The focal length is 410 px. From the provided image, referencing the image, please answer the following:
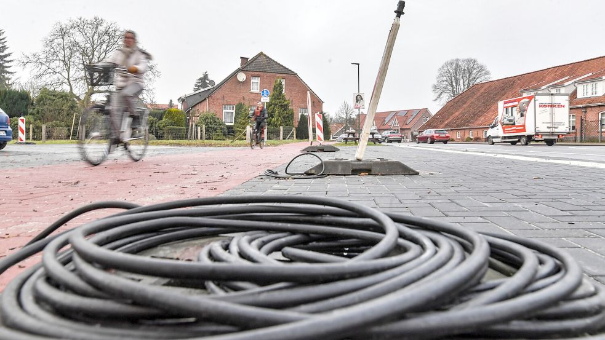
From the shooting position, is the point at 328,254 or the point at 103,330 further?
the point at 328,254

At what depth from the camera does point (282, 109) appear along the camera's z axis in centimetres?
3816

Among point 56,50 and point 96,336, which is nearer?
point 96,336

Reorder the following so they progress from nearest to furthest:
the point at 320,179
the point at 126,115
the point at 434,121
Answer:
the point at 320,179 < the point at 126,115 < the point at 434,121

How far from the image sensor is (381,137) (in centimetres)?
4497

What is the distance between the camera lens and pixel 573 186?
4.15 meters

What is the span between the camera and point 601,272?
5.04ft

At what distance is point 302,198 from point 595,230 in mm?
1719

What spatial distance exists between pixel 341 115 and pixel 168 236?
7003 cm

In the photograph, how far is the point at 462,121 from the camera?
47.2 m

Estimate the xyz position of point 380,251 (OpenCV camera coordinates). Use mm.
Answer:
(224, 236, 1174)

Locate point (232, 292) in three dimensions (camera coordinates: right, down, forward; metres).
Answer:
(-0.18, 0.31, 1.03)

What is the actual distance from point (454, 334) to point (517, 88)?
4919 centimetres

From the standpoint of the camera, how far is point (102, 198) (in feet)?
11.4

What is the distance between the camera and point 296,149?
14828mm

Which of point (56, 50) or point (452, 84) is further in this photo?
point (452, 84)

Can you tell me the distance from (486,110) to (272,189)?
46538 millimetres

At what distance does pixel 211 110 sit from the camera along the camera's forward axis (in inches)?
1559

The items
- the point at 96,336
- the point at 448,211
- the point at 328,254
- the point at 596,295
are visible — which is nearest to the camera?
the point at 96,336

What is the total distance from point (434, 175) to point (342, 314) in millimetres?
5121

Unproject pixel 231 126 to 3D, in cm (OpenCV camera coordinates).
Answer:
(-693, -418, 3947)

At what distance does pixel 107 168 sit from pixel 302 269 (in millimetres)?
6165

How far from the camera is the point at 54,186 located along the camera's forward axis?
4.27m
